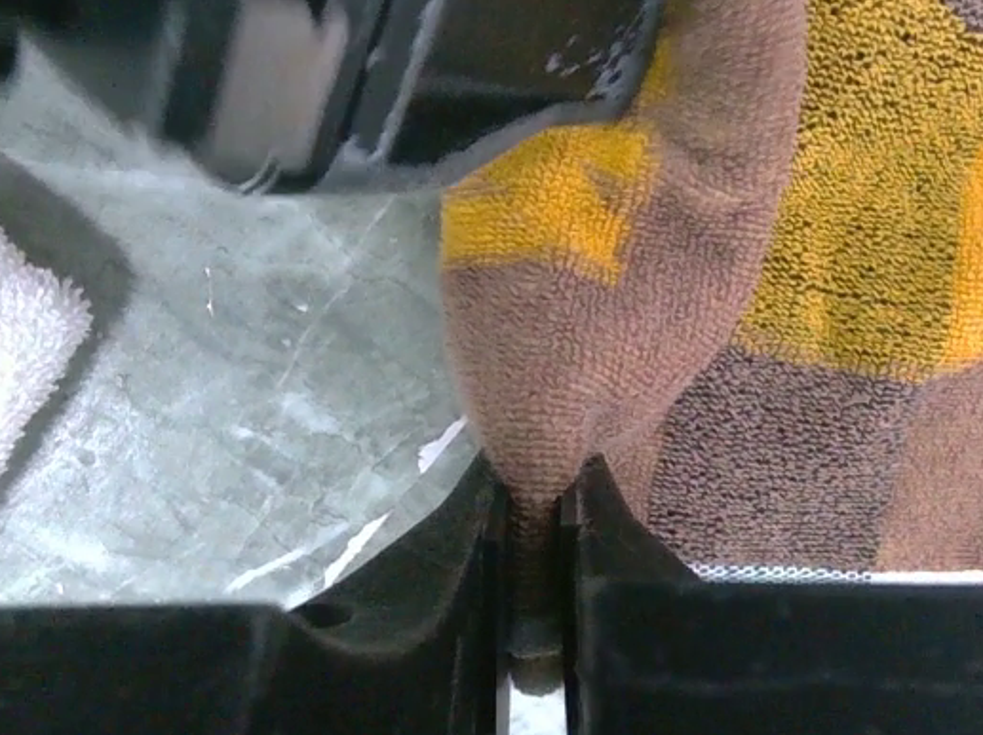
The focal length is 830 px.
From the end effector fingertips to the towel seen at <925, 297> it is 7.6 centimetres.
